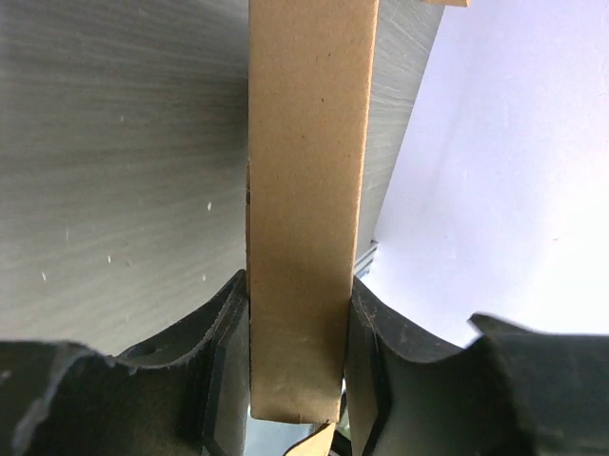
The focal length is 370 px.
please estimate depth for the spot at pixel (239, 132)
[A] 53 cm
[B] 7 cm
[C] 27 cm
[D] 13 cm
[C] 27 cm
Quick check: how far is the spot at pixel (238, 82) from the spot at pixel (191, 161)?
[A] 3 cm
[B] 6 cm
[B] 6 cm
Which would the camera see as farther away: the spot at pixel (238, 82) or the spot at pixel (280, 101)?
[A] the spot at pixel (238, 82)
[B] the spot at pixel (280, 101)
[A] the spot at pixel (238, 82)
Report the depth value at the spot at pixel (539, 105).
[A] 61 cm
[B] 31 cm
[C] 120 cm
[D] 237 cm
[A] 61 cm
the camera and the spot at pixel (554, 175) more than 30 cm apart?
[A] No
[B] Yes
[B] Yes
